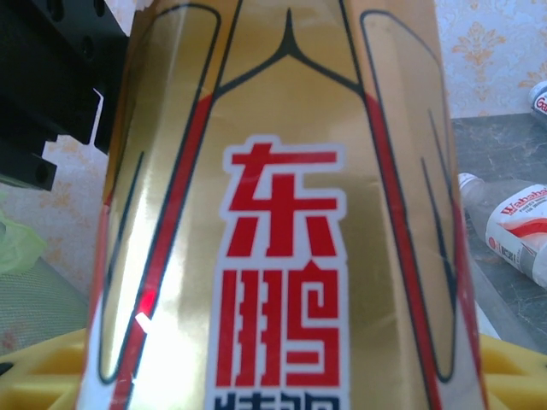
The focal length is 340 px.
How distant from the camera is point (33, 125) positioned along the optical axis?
9.9 cm

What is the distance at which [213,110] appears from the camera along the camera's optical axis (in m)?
0.067

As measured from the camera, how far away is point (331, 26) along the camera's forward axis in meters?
0.069

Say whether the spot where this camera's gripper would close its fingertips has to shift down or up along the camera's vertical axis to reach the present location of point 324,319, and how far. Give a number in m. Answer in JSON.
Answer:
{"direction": "up", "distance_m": 0.016}

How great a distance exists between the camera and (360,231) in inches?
2.28

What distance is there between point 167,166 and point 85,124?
0.210ft

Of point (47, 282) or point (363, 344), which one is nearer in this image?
point (363, 344)

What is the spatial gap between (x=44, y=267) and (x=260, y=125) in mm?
463

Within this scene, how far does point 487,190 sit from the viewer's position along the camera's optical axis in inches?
11.91

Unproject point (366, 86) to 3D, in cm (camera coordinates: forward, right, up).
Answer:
(6.6, 1.8, 2.3)

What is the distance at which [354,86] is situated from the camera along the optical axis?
6.6cm

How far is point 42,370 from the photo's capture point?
63 mm

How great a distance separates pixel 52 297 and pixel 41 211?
20.9 cm

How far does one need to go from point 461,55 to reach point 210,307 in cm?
51.3

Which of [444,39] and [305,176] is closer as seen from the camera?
[305,176]

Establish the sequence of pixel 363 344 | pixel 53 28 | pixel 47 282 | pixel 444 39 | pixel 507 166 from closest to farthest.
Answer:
1. pixel 363 344
2. pixel 53 28
3. pixel 507 166
4. pixel 47 282
5. pixel 444 39

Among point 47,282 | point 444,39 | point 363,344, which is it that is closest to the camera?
point 363,344

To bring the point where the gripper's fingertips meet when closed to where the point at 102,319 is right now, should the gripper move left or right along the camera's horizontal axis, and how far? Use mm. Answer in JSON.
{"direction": "left", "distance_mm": 31}

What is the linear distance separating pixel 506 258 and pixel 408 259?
11.10 inches

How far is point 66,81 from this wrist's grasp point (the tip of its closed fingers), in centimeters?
9.4

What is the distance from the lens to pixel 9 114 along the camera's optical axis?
0.296ft

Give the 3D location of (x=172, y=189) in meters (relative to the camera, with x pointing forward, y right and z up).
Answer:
(0.063, -0.020, 0.002)

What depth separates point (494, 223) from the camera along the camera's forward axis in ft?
0.911

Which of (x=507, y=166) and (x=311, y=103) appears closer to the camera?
(x=311, y=103)

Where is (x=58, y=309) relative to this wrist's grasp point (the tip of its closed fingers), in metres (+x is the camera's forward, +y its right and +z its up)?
(0.313, -0.269, -0.097)

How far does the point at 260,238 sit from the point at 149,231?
0.068ft

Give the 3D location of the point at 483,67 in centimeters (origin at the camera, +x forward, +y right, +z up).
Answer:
(43.8, 27.3, 17.9)
